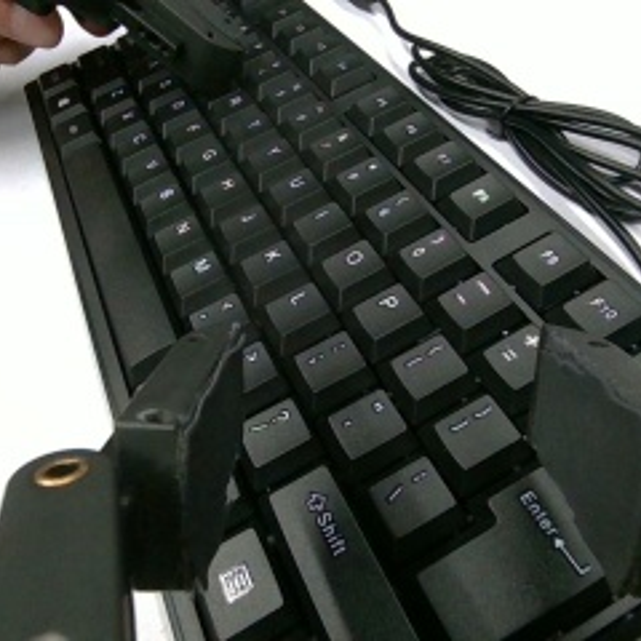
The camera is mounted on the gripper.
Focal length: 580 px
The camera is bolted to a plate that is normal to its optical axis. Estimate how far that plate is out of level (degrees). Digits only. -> 38
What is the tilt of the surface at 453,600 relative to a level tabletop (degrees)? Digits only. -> 2
